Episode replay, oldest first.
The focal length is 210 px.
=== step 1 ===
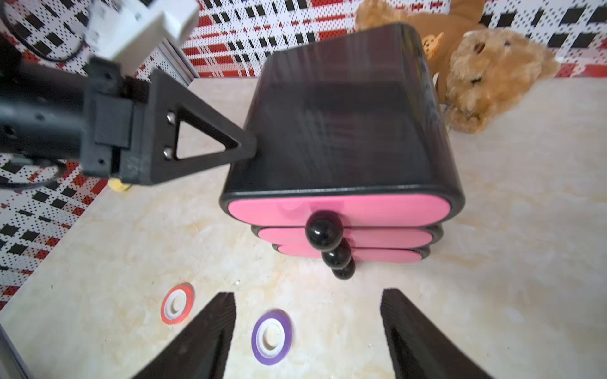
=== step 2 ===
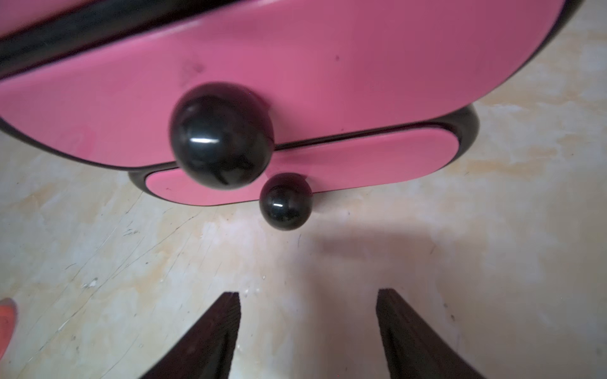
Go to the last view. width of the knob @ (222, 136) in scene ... 3.0 centimeters
